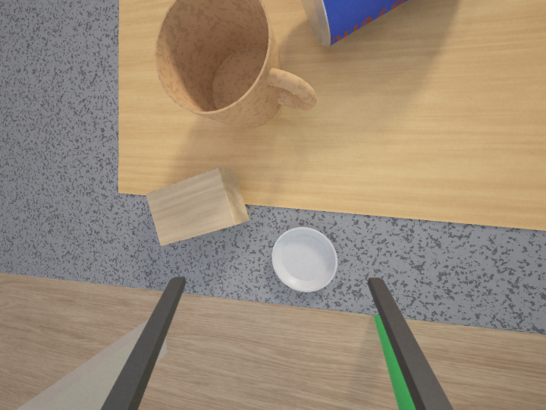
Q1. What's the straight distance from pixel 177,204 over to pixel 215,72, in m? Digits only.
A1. 0.13

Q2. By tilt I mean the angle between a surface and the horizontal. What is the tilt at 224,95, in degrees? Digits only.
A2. 0

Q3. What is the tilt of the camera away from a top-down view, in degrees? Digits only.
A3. 16

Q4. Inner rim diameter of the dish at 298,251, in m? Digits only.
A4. 0.06

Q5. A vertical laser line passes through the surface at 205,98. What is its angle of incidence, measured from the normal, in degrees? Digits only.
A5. 83

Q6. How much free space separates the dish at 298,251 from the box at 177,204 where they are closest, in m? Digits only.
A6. 0.03

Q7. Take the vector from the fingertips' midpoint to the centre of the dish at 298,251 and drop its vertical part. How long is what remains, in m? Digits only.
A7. 0.02

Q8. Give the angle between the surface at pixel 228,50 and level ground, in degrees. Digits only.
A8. 82

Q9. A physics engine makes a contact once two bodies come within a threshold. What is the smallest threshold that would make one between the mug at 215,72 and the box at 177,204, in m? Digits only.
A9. 0.04

